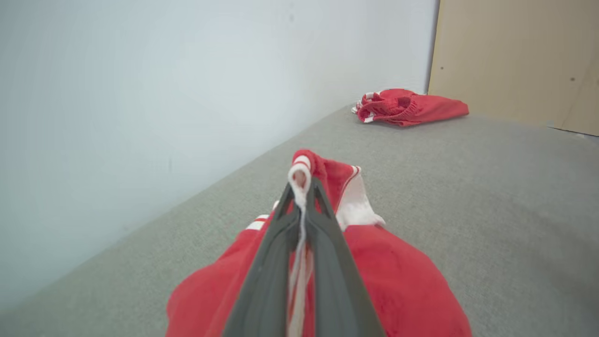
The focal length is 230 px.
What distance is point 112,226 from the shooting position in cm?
40.8

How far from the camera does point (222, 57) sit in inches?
18.71

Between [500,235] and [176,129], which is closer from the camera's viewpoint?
[500,235]

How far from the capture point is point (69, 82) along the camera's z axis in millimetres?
328

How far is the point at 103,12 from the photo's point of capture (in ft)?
1.070

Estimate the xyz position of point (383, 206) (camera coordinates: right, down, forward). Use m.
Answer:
(0.094, 0.031, 0.253)

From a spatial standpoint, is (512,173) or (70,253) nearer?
(512,173)

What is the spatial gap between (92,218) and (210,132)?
27.5 centimetres

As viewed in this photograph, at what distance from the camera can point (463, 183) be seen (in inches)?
10.82

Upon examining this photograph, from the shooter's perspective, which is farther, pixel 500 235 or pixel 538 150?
pixel 538 150

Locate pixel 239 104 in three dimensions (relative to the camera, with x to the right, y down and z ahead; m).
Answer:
(-0.138, -0.176, 0.541)

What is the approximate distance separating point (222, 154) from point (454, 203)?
1.570ft

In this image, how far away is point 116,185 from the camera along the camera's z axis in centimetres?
42.1

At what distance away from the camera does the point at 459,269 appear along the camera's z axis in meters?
0.188

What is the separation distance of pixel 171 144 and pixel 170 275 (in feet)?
1.132

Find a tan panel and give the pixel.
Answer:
[514, 60]

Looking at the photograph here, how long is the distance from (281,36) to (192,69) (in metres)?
0.240

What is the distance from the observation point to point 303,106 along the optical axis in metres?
0.689
